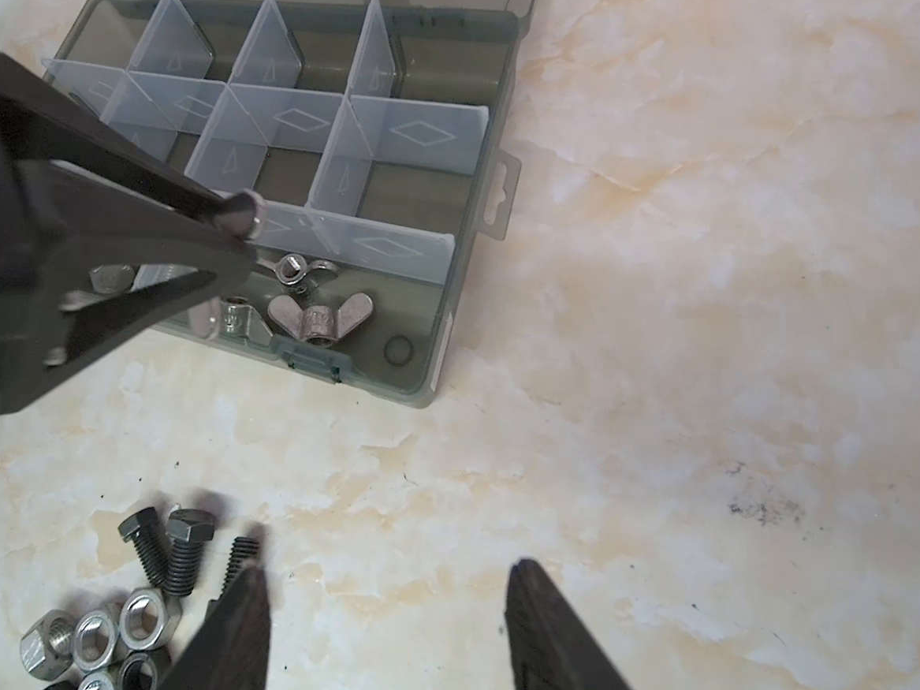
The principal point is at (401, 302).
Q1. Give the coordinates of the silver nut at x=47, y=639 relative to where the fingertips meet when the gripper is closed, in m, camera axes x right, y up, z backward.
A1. (-0.156, -0.102, -0.152)

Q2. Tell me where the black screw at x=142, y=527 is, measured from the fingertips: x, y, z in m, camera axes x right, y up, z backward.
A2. (-0.119, -0.058, -0.165)

